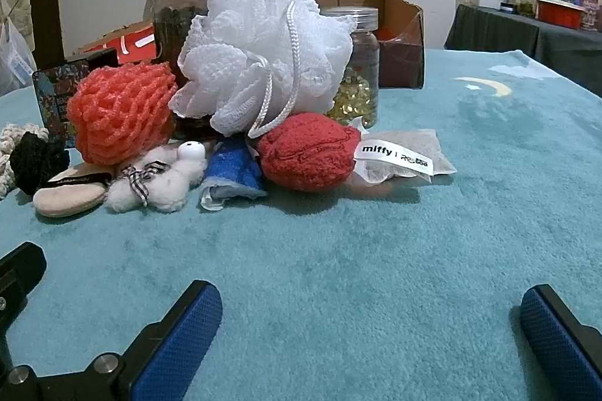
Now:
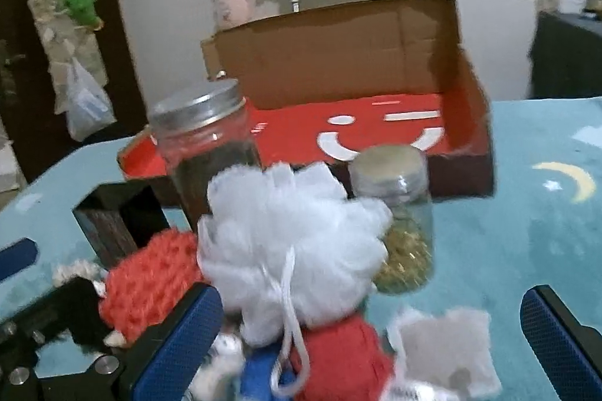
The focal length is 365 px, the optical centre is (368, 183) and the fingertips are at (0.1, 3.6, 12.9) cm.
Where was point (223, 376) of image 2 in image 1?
[184, 175]
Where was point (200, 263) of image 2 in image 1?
[186, 56]
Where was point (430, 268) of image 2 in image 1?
[373, 116]
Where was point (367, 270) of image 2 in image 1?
[337, 58]
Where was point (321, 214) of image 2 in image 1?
[304, 9]
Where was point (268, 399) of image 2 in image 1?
[236, 177]
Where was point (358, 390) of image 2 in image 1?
[333, 140]
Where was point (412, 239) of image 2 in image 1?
[359, 87]
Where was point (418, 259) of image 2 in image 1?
[364, 105]
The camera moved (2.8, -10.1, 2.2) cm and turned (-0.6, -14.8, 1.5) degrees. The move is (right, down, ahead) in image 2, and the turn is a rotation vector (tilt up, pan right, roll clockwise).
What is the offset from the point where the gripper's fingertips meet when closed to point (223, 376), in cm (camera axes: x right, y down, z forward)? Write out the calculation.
Same point in image 1: (184, 175)
Lens distortion: too large to triangulate
Depth by eye ≈ 15.5 cm
Right of the camera ≈ -7.3 cm
Down from the camera ≈ 9.8 cm
From the fingertips = (right, down, depth) - fingertips = (-7.3, 9.8, 15.5) - (0.1, 3.6, 12.9) = (-7.4, 6.2, 2.6) cm
Between the fingers? no
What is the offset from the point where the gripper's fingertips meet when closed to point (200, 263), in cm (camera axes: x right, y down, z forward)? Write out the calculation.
Same point in image 1: (186, 56)
Lens distortion: too large to triangulate
Depth by eye ≈ 15.0 cm
Right of the camera ≈ -7.6 cm
Down from the camera ≈ 3.6 cm
From the fingertips = (right, down, depth) - fingertips = (-7.6, 3.6, 15.0) - (0.1, 3.6, 12.9) = (-7.7, 0.0, 2.1) cm
Between the fingers? no
